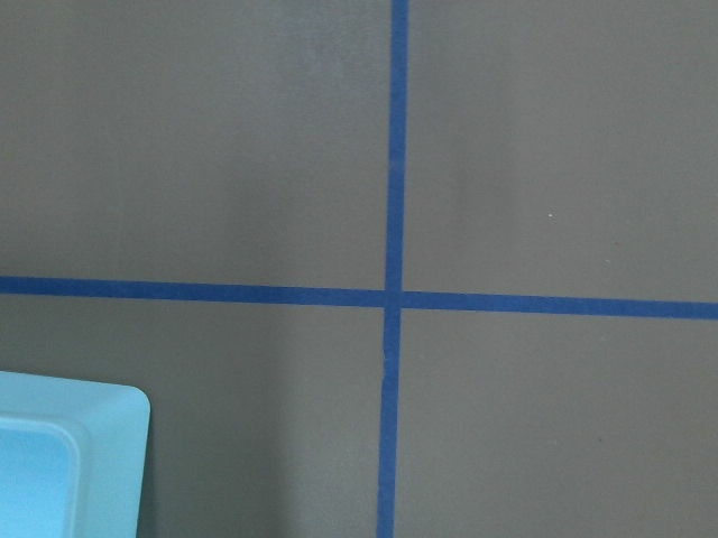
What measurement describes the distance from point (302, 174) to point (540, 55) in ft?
0.517

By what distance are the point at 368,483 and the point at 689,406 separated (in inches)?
7.67

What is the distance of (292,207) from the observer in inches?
11.78

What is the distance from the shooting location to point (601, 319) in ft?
0.999

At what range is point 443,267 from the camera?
0.302m

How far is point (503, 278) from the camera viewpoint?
0.993 feet

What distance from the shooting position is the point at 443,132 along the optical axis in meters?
0.303

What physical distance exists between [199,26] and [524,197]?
214mm

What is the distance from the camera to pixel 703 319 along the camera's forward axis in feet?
1.006

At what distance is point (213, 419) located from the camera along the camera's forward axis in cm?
29.4

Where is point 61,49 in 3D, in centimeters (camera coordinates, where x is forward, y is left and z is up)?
(29.7, 17.2, 12.5)

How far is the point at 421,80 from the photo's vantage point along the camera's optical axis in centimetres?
30.4

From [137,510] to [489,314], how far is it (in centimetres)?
22.8

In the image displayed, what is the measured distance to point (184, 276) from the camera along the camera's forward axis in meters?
0.296

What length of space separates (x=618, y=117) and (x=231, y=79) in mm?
229

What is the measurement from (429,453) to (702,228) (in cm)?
21.1

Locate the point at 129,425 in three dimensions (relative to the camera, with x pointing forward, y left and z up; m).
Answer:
(0.270, 0.120, -0.083)

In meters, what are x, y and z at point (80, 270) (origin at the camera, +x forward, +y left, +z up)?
(0.294, 0.159, -0.002)
